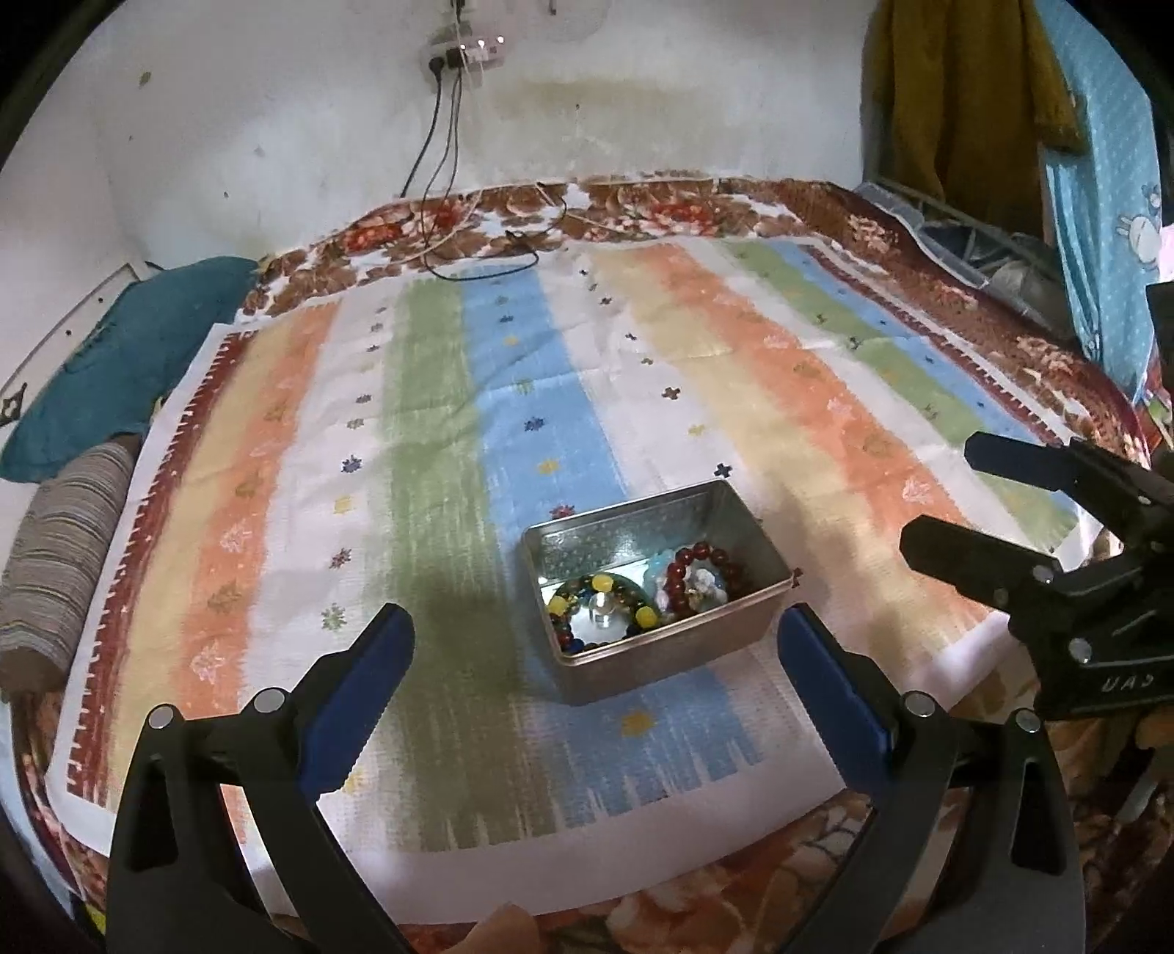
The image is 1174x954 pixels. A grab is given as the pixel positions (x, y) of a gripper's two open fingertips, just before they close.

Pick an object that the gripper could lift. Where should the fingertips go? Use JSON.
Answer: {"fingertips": [[632, 625], [668, 691]]}

